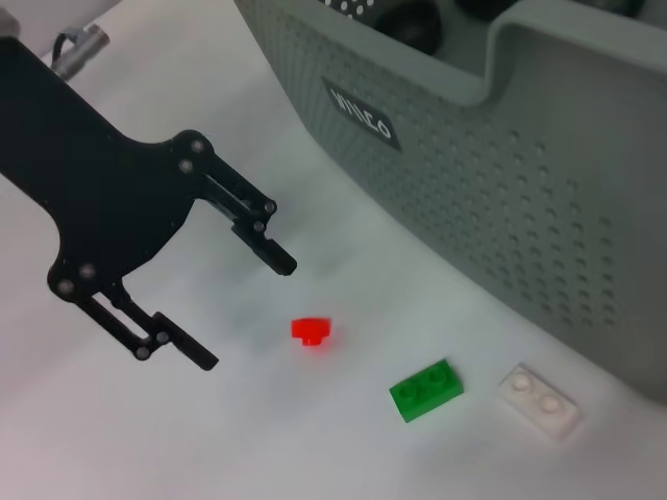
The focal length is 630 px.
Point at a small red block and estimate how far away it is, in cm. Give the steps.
Position in the image: (310, 331)
Edge pixels: (290, 332), (330, 332)
Apparent size = 330 - 290 = 40 px
Physical size ~ 2.2 cm
Distance from the camera = focal length * physical size / apparent size = 630 * 2.2 / 40 = 34.6 cm
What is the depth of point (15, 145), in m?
0.21
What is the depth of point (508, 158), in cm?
20.0
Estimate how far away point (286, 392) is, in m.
0.33
